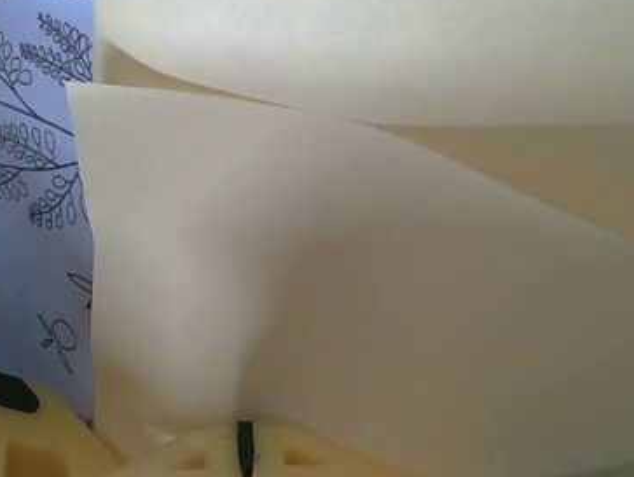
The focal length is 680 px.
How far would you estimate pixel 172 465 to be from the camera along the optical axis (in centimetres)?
7.8

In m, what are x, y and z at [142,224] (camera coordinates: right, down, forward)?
(-0.024, -0.002, 0.092)

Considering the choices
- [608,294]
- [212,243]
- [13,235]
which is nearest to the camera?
[608,294]

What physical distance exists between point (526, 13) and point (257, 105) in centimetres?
3.0

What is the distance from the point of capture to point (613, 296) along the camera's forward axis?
0.066m

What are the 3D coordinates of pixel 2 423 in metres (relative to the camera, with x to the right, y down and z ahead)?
(-0.047, 0.028, 0.099)

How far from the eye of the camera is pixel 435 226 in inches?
2.86

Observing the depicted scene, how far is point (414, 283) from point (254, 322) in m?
0.023

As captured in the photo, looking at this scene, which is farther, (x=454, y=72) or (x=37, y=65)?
(x=37, y=65)

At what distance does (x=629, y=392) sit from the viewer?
2.70 inches

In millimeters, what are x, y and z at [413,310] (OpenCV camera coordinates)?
(10, 8, 77)

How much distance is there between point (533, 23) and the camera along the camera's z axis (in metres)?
0.063

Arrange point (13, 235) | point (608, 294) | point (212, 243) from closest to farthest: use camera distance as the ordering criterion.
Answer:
point (608, 294) < point (212, 243) < point (13, 235)

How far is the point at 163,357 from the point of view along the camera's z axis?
0.321 feet

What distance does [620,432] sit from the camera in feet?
0.230

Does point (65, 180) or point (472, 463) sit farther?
point (65, 180)

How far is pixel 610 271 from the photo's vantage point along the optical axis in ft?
0.216

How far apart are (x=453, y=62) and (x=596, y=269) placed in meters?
0.024

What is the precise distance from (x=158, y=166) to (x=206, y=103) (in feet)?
0.040

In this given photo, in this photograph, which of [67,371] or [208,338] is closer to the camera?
[208,338]

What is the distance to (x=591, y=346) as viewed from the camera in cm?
6.9
